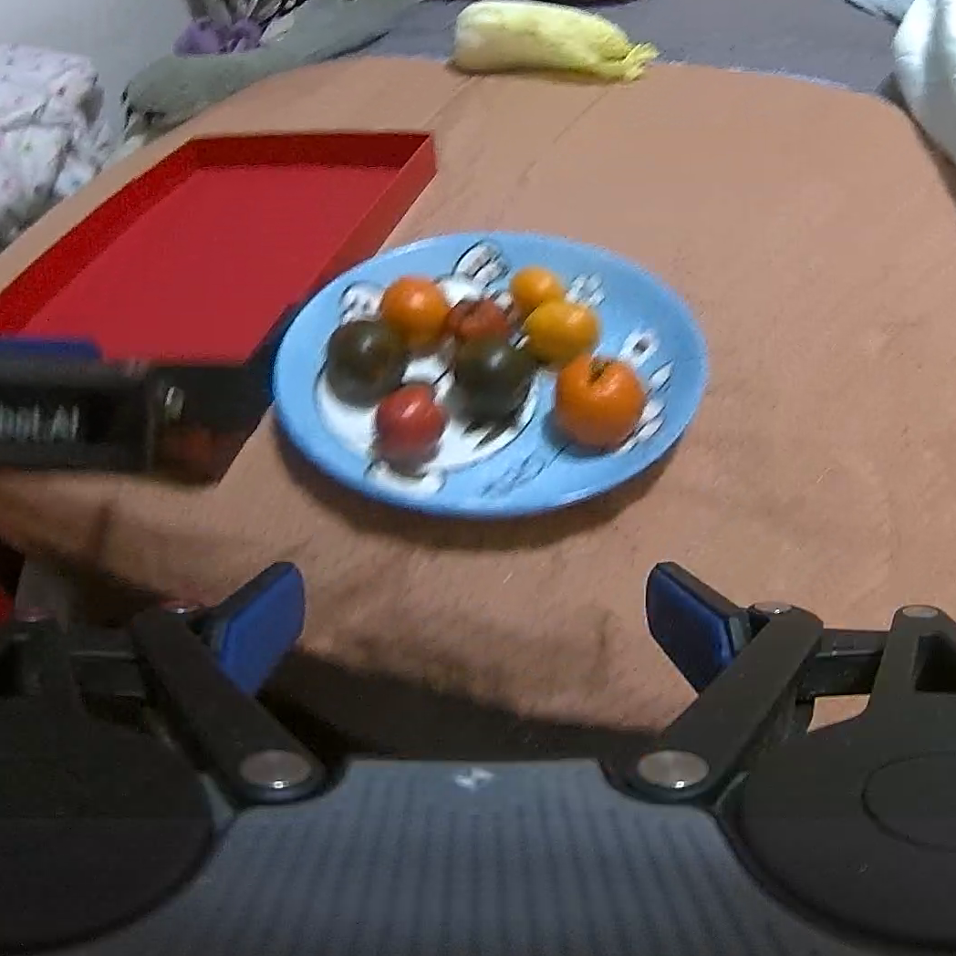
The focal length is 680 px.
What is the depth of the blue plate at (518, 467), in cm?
31.0
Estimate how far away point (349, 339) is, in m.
0.316
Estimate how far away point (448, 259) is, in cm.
38.4
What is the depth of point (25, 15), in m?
1.051
